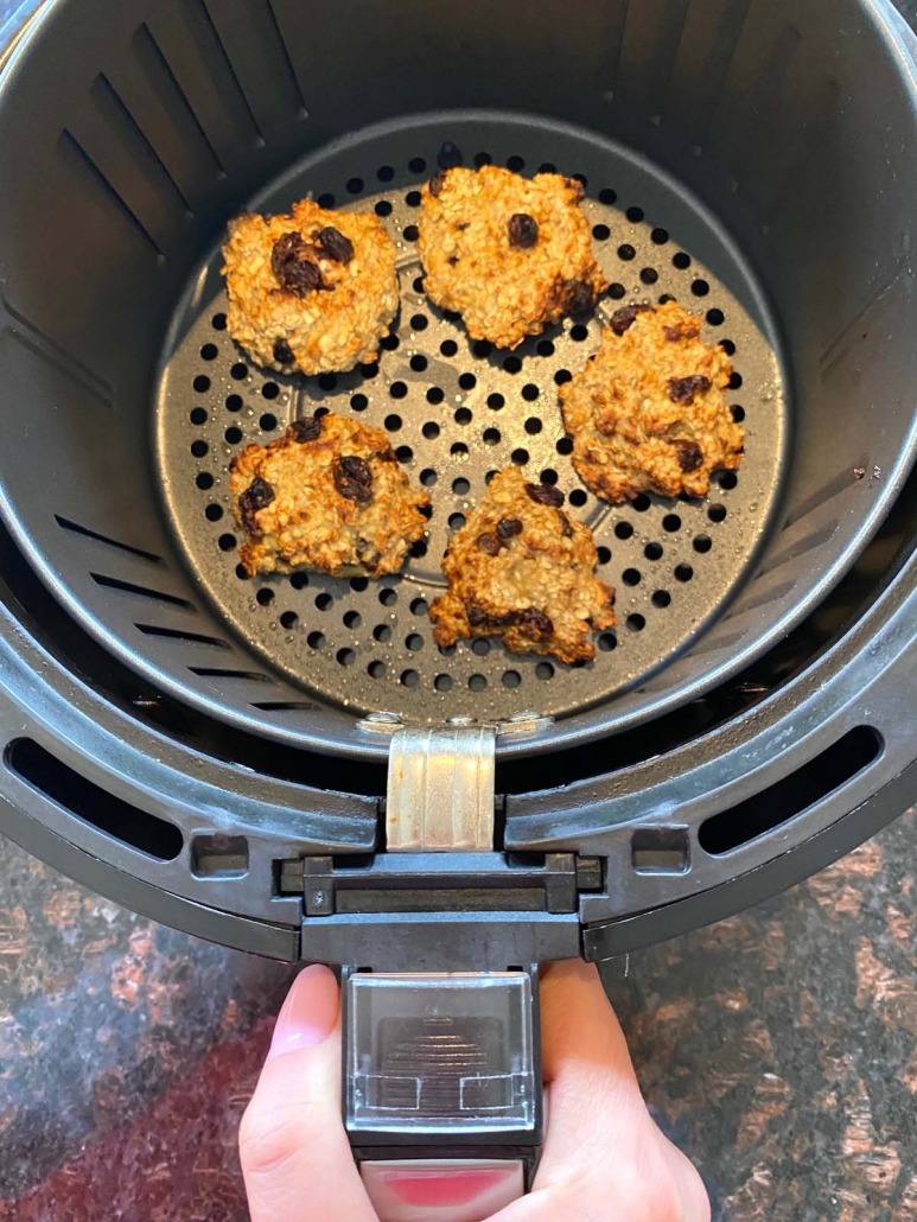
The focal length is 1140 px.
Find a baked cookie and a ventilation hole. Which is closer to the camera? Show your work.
Baked cookie: at (650, 407), depth ≈ 34.3 cm
Ventilation hole: at (791, 791), depth ≈ 26.5 cm
Comparison: 26.5 < 34.3
Answer: ventilation hole
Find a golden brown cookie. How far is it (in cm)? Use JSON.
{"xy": [325, 501], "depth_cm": 34.2}
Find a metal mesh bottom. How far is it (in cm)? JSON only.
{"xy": [475, 440], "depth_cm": 36.3}
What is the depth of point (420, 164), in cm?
37.4
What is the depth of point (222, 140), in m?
0.353
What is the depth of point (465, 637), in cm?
34.9
